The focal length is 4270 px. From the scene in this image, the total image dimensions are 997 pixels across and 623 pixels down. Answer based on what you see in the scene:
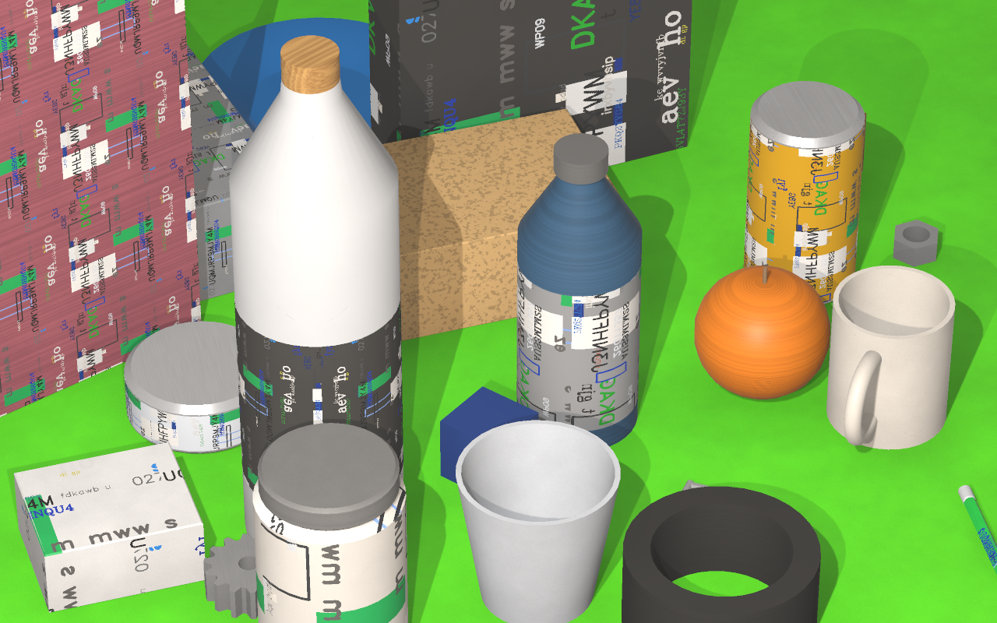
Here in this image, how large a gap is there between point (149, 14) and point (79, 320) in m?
0.194

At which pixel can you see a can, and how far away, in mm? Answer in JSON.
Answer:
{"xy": [804, 183], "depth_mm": 2456}

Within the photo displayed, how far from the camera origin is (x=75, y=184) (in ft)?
7.804

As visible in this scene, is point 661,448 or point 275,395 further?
point 661,448

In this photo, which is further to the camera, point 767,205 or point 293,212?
point 767,205

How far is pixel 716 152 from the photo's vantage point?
8.666 ft

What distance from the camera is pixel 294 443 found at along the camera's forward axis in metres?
2.209

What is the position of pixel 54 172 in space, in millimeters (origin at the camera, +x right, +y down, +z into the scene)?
(-246, -77, 2364)

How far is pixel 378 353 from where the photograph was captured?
2254 millimetres

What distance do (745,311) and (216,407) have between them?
30.2cm

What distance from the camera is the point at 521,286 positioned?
2.365m

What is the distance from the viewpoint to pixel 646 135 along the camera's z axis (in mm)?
2626

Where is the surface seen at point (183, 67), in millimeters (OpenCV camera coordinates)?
(-176, -136, 2385)

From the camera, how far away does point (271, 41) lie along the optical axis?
2.715m

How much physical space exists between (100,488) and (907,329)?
473 mm

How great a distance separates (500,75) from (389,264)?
0.347 metres

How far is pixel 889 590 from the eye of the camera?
231.5cm

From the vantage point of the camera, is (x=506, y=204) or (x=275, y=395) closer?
(x=275, y=395)
